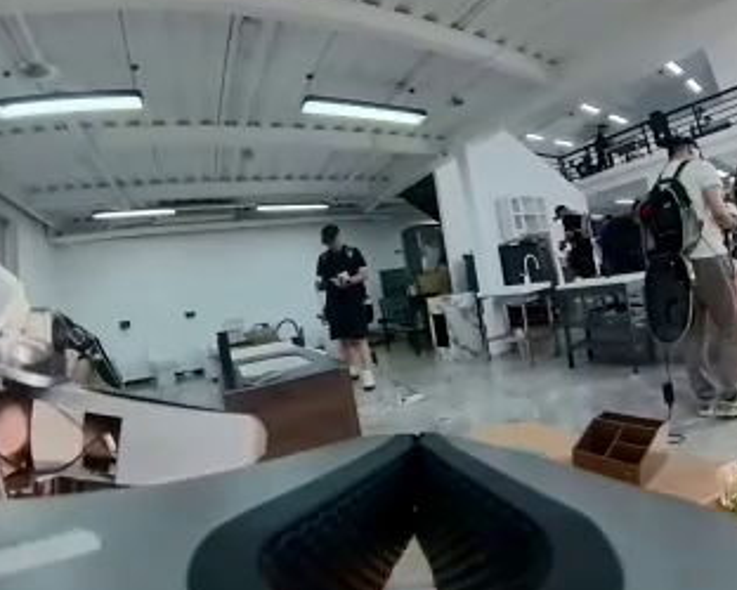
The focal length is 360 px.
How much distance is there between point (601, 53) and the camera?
2115 millimetres

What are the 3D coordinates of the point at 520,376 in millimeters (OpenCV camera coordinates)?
(1362, 761, 3005)

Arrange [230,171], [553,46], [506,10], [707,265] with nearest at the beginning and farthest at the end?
[707,265] < [506,10] < [553,46] < [230,171]

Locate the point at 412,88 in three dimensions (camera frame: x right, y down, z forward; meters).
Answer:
(0.377, -1.950, 3.001)

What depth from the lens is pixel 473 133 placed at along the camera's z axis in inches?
147.28

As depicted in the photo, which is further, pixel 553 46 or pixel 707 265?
pixel 553 46

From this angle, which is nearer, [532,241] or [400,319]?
[532,241]

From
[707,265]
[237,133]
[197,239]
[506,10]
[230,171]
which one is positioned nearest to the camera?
[707,265]

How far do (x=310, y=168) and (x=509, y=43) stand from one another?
3.12m

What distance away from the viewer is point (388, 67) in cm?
265.6

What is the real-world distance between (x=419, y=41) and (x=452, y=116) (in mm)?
1753

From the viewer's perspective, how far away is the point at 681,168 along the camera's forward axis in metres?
1.33

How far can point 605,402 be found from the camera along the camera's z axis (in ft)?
6.57

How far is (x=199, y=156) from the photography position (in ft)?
12.89

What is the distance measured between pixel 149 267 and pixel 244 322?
64.35 inches

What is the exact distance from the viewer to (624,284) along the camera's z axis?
230.9cm

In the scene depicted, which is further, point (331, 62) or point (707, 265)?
point (331, 62)

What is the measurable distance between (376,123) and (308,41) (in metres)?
1.53

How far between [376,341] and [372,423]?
3.02m

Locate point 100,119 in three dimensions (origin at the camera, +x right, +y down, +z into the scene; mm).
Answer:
(-2530, -1548, 2706)

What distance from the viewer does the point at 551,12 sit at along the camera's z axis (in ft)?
6.27

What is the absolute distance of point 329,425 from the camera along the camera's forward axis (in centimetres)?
127.4

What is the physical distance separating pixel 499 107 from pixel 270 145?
98.00 inches
